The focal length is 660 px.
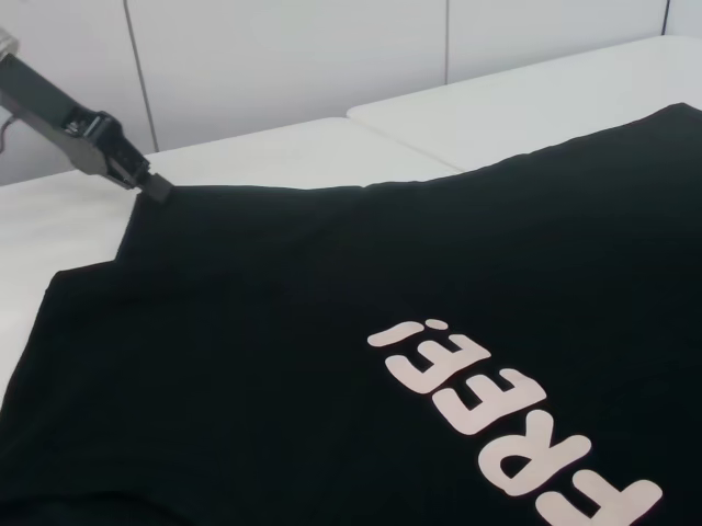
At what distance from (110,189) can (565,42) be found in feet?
2.167

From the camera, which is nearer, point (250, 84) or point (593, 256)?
point (593, 256)

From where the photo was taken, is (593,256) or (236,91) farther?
(236,91)

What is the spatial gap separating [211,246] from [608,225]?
293mm

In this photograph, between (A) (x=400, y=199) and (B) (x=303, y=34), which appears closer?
(A) (x=400, y=199)

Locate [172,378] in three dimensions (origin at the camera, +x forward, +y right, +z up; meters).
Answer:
(0.365, -0.101, -0.062)

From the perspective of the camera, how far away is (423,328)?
393 millimetres

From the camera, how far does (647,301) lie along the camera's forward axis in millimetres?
404

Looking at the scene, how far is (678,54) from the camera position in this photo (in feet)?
3.007

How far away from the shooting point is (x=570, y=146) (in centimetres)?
63.3

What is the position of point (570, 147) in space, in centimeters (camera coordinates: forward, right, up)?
(63.0, 20.1, 11.1)

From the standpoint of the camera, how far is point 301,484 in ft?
0.970

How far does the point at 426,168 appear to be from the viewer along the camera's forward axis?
0.624 m

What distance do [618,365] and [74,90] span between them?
1.968ft

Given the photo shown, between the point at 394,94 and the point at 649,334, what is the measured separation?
56.3cm

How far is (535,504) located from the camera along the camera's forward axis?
0.278m

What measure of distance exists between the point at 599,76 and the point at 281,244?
560 millimetres

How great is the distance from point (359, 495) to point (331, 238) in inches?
9.36

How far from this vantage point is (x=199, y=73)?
0.744 meters

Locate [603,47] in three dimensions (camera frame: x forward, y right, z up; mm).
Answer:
(981, 360, 318)

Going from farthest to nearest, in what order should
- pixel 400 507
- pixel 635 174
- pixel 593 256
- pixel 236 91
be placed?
pixel 236 91 → pixel 635 174 → pixel 593 256 → pixel 400 507

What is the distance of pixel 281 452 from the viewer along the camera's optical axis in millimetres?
314

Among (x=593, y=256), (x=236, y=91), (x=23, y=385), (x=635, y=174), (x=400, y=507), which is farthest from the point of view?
(x=236, y=91)
